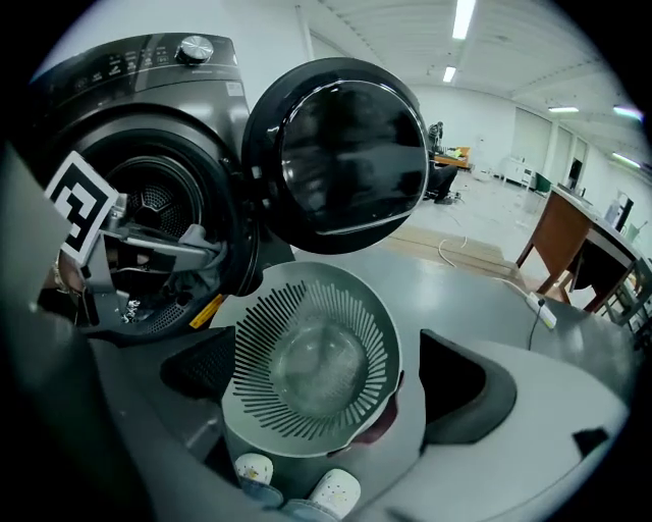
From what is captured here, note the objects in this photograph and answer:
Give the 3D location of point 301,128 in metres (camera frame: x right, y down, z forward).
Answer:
(-0.041, -0.216, 0.211)

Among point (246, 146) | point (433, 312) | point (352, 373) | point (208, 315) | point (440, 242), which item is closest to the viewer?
point (246, 146)

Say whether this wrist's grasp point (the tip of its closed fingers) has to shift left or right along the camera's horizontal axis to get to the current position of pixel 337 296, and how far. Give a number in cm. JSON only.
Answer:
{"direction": "right", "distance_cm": 3.6}

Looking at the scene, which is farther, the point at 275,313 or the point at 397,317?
the point at 397,317

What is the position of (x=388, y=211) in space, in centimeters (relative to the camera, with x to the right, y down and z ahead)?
(14.6, -11.0, 33.7)

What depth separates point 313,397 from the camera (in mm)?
350

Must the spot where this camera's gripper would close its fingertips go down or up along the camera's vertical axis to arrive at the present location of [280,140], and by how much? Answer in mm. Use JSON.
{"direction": "up", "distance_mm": 248}

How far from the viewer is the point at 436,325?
1.429ft

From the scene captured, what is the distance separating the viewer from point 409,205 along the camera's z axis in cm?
33.9

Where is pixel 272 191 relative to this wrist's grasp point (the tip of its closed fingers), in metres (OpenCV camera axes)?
(-0.095, -0.181, 0.165)

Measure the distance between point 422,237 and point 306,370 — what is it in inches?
41.94

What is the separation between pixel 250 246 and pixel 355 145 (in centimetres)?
32.4

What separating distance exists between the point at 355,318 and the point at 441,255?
784 millimetres

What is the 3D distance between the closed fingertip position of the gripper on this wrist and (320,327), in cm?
42.9

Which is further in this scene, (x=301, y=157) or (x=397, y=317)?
(x=397, y=317)

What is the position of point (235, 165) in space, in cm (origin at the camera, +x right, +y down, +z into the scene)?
(-18.4, -18.9, 26.0)

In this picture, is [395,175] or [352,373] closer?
[395,175]

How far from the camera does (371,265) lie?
0.712 metres

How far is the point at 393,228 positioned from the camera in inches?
17.68

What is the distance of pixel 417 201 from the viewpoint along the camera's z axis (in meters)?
0.336

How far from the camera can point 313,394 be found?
357 mm

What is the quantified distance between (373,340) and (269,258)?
33.1cm

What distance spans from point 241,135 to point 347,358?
2.082 ft

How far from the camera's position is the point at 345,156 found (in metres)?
0.261

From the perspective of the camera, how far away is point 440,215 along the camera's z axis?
5.117 feet

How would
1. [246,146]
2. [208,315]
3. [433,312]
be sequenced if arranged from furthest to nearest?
[433,312] → [208,315] → [246,146]

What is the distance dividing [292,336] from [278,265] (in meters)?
0.280
